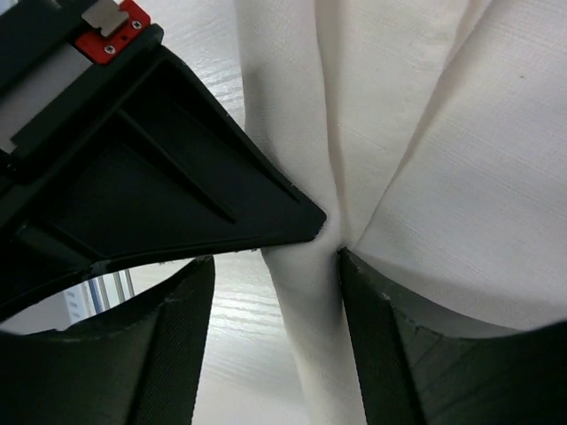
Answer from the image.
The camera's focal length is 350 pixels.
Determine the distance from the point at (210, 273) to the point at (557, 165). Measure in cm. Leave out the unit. 12.4
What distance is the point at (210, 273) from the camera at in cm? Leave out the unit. 14.1
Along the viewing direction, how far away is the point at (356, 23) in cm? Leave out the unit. 12.8
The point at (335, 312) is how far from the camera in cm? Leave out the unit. 15.5
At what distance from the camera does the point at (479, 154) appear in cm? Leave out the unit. 11.4
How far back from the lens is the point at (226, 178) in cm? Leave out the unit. 12.0
